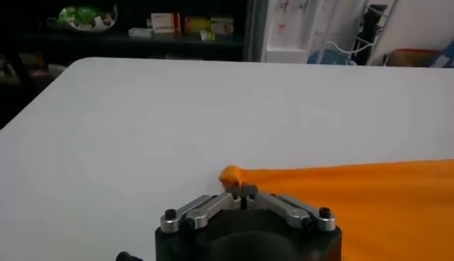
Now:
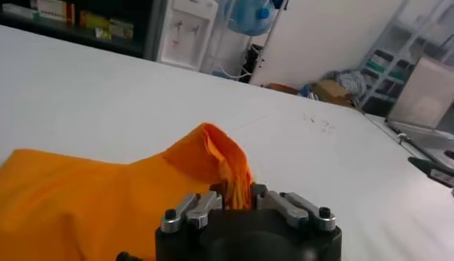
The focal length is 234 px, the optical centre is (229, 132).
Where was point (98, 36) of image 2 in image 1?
[203, 39]
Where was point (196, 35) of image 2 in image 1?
[305, 12]
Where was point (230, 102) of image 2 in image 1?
[445, 106]
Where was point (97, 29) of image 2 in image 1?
[201, 32]
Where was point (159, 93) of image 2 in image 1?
[347, 112]
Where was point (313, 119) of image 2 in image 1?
out of view
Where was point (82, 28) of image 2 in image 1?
[188, 34]
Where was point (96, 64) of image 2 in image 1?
[254, 85]
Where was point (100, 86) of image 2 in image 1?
[275, 117]
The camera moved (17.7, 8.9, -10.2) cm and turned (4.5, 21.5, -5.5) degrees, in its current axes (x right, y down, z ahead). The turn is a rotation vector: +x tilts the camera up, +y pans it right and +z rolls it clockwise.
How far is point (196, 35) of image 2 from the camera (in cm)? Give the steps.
Match in image 1: (305, 12)
Lens distortion: small
Corrected for the turn = (305, 12) rotated by (-4.5, -21.5, 5.5) degrees = (223, 43)
Shift in x = 223 − 196 = 27 px
Pixels from centre = 223 − 229 = -6 px
Depth = (focal length × move right − pixels from centre × move ahead) / shift = (234 × 17.7 − (-6) × (-10.2)) / 27 = (4141.8 − 61.2) / 27 = 4080.6 / 27 = 151.1 cm
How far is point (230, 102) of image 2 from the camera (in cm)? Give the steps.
Match in image 1: (445, 106)
Lens distortion: small
Corrected for the turn = (445, 106) rotated by (-4.5, -21.5, 5.5) degrees = (320, 141)
Shift in x = 320 − 230 = 90 px
Pixels from centre = 320 − 229 = 91 px
Depth = (focal length × move right − pixels from centre × move ahead) / shift = (234 × 17.7 − 91 × (-10.2)) / 90 = (4141.8 − (-928.2)) / 90 = 5070 / 90 = 56.3 cm
